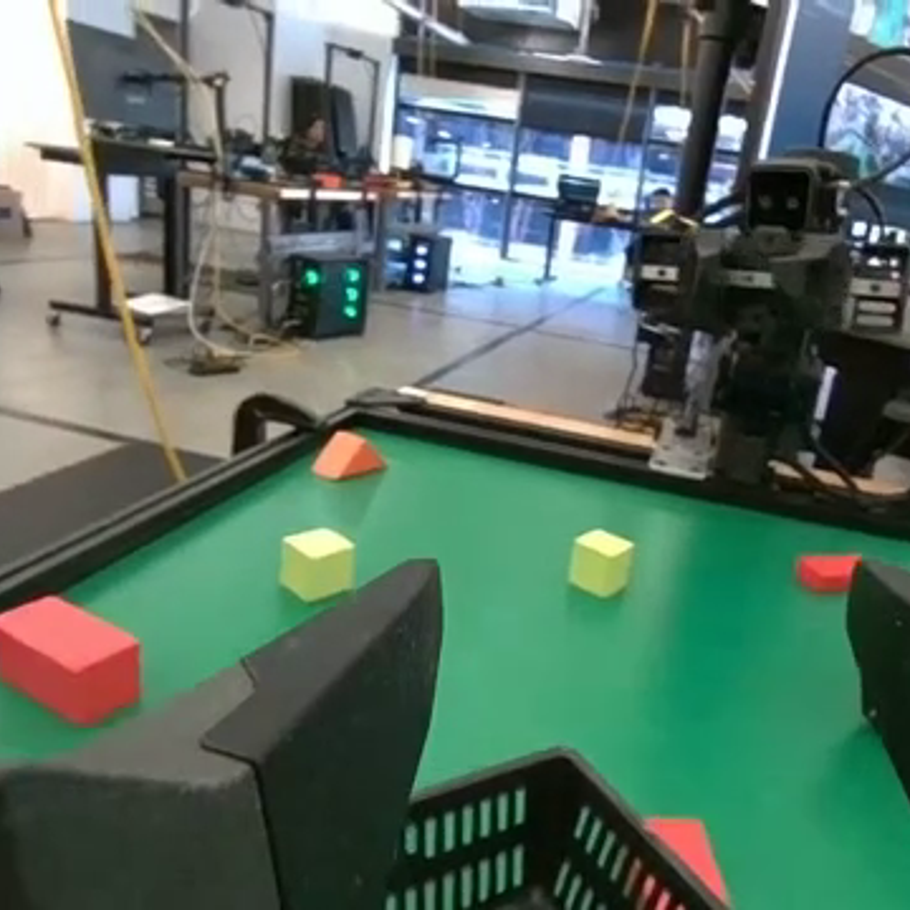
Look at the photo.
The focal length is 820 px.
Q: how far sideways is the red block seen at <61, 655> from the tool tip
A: left by 22.7 cm
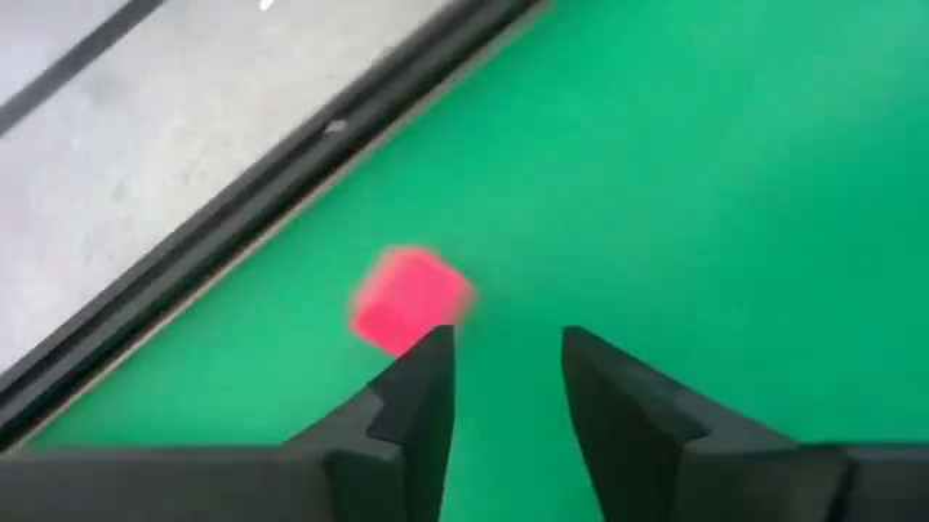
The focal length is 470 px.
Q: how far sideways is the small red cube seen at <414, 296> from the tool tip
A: left by 3.1 cm
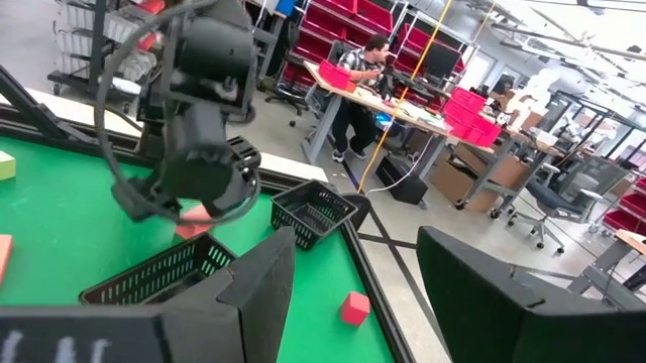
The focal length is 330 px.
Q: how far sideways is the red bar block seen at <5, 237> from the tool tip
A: left by 34.5 cm
